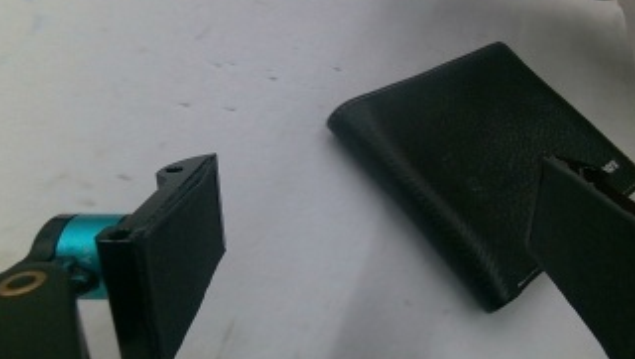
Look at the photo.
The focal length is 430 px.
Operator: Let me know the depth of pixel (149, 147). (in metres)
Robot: 0.171 m
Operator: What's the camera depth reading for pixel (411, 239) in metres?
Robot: 0.165 m
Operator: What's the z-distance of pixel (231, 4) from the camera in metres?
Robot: 0.228 m
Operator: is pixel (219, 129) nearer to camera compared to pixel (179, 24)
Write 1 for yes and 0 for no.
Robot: 1
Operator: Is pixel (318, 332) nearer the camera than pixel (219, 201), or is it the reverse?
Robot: pixel (219, 201)
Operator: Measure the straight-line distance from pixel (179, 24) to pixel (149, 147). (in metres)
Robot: 0.076 m
